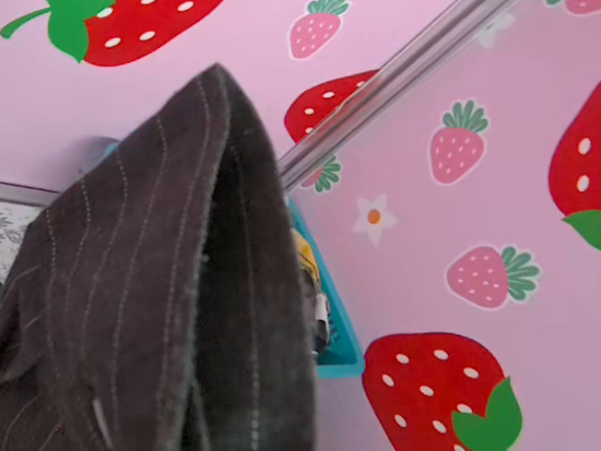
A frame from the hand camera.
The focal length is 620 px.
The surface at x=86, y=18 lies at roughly 546 millimetres from the camera.
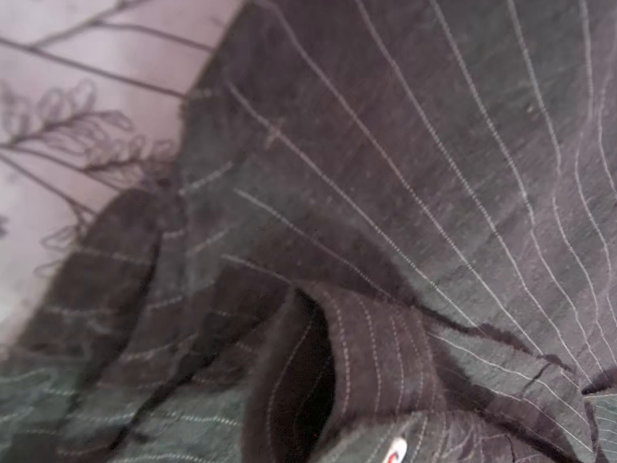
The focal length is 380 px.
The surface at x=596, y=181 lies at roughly 113 millimetres from the camera.
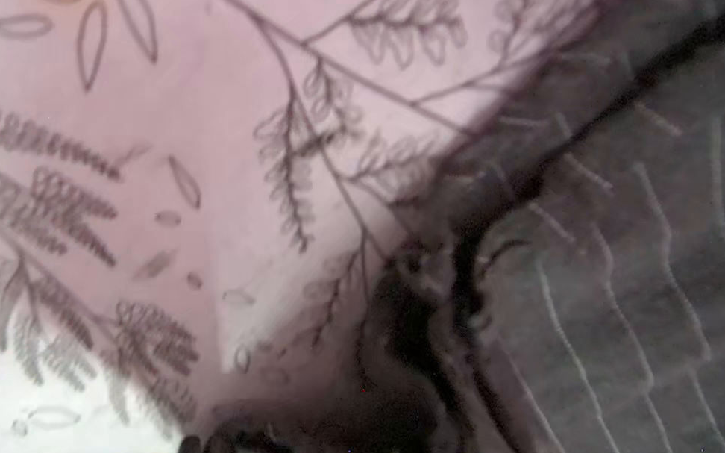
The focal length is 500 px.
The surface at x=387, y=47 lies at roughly 72 millimetres from the camera.
